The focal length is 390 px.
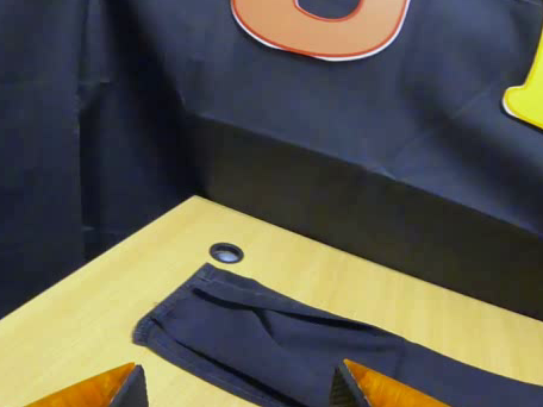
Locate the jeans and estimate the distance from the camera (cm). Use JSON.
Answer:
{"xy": [313, 357], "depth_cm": 38.6}

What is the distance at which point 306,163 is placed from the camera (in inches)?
23.57

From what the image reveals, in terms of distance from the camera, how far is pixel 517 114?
45.6cm

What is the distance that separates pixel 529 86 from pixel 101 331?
26.07 inches

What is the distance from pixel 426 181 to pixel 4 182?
28.04 inches

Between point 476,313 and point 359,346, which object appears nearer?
point 359,346

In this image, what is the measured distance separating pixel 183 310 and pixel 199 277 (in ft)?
0.18

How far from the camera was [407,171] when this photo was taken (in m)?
0.54

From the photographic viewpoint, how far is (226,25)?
0.56m

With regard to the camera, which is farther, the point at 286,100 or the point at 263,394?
the point at 286,100

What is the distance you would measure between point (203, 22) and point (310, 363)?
0.60 m

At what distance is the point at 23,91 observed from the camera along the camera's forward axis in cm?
53.4

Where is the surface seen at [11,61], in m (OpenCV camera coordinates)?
(-0.435, -0.283, 0.493)

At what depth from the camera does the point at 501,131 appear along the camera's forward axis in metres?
0.47

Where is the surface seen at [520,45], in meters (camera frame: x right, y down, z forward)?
(0.366, -0.265, 0.423)

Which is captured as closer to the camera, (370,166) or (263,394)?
(263,394)

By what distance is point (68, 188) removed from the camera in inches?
26.32

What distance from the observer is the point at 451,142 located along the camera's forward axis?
19.94 inches
